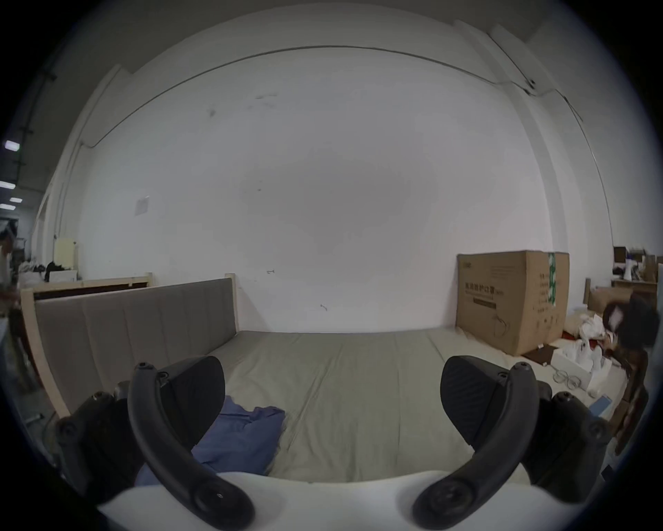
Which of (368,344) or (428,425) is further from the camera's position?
(368,344)

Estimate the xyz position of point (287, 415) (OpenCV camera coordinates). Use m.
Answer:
(-0.127, 0.425, 0.449)

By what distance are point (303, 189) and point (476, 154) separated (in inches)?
56.54

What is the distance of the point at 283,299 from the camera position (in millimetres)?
1211

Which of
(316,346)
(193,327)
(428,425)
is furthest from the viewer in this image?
(316,346)

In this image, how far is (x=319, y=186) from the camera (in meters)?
1.194

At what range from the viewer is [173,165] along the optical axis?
1.214 metres

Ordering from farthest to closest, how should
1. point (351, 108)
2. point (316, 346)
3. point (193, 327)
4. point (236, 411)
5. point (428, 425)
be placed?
1. point (351, 108)
2. point (316, 346)
3. point (193, 327)
4. point (236, 411)
5. point (428, 425)

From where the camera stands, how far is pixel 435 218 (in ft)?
3.880

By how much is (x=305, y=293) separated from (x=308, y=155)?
918 millimetres

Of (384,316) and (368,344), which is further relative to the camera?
(384,316)

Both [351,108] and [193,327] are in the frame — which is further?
[351,108]

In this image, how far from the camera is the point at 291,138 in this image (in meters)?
1.191

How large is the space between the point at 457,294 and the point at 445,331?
0.952 feet

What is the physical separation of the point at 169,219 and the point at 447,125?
241.0cm

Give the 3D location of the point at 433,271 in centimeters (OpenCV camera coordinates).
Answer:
(67.2, 3.6, 119.2)

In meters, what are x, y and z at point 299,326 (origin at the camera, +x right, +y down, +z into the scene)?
(-0.209, 0.384, 1.210)

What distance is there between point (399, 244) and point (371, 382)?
846 mm

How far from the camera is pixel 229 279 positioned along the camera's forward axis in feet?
3.726

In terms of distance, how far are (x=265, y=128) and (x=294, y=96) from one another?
385 millimetres

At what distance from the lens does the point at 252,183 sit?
120.4cm

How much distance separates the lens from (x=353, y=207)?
119.3 centimetres

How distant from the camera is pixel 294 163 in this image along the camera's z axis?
1195 millimetres
